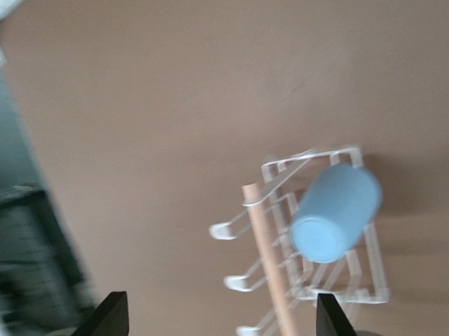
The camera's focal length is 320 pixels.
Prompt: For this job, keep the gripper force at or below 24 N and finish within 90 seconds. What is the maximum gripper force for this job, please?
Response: 24 N

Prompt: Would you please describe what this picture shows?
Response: A slightly blurry view shows a light-blue cup on a white wire rack with a wooden-looking rod, on a brownish background, with dark gripper tips at the bottom edge and a dark, unclear object at the left.

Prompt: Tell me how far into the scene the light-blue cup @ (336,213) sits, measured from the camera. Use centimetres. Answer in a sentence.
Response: The range from the camera to the light-blue cup @ (336,213) is 28.7 cm.

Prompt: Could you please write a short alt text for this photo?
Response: A light-blue cup rests on a white wire rack against a plain brownish surface.

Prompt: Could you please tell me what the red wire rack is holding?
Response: The wire rack is actually white, and it is holding a light-blue cup.

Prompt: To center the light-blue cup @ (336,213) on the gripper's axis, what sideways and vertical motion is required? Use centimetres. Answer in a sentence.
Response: Getting the TCP in line with the light-blue cup @ (336,213) takes 9.5 cm right and 3.1 cm up.

